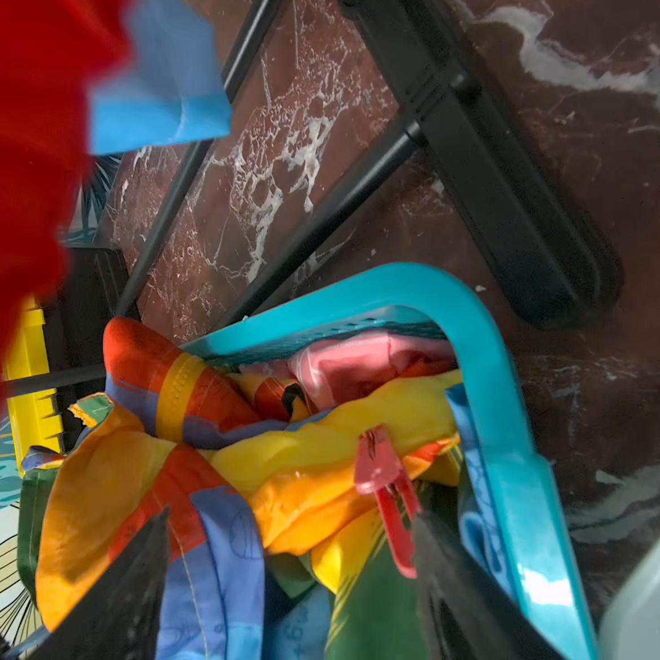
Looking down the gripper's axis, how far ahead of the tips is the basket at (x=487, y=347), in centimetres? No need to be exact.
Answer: 4 centimetres
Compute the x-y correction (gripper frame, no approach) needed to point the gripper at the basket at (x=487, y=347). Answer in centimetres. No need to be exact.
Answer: Right by 6 centimetres and up by 3 centimetres
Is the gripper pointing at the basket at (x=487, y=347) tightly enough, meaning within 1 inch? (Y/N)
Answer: N
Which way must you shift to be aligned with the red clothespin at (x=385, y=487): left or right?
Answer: Right
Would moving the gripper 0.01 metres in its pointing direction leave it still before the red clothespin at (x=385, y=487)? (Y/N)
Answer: Y
